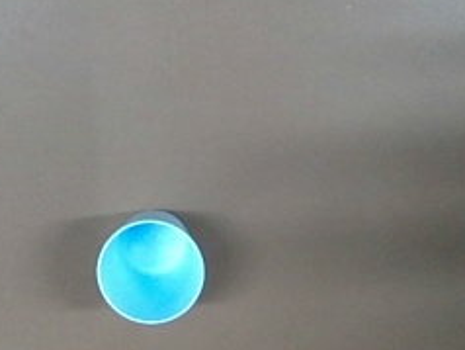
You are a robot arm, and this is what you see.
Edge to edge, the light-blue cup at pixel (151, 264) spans 8.7 cm.
